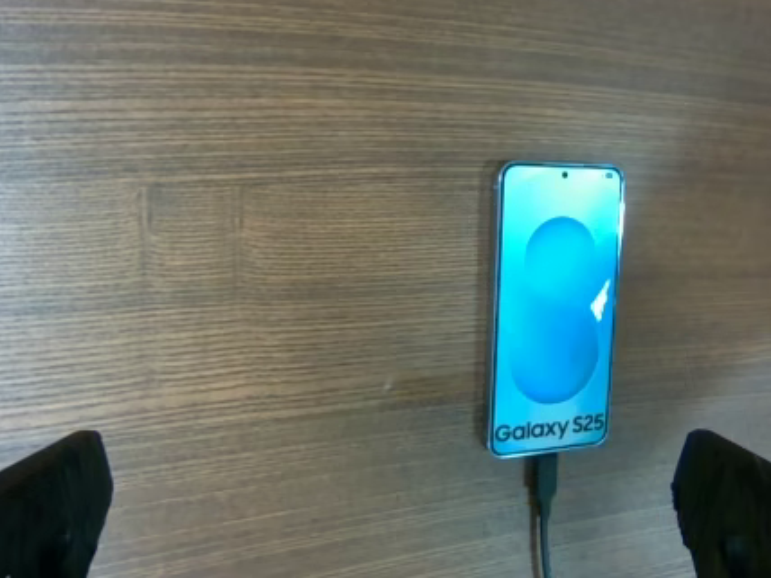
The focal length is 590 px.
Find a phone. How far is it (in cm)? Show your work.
Pixel: (559, 198)
Endpoints: (549, 451), (561, 165)
Apparent size = √((561 − 549)² + (451 − 165)²) = 286 px
Physical size ≈ 14.5 cm
Depth = focal length × physical size ÷ apparent size = 590 × 14.5 ÷ 286 = 29.9 cm
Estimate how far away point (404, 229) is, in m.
0.273
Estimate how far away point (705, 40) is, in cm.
31.8
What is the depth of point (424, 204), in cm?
27.4
